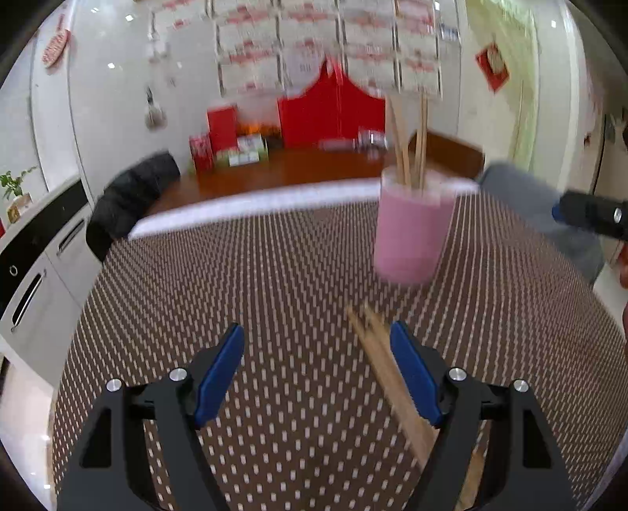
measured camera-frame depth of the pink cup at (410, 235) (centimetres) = 22.0
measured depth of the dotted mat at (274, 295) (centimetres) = 26.2
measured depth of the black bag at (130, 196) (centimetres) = 50.6
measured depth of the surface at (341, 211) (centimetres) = 40.6
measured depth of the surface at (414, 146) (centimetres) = 92.6
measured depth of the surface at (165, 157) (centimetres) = 68.6
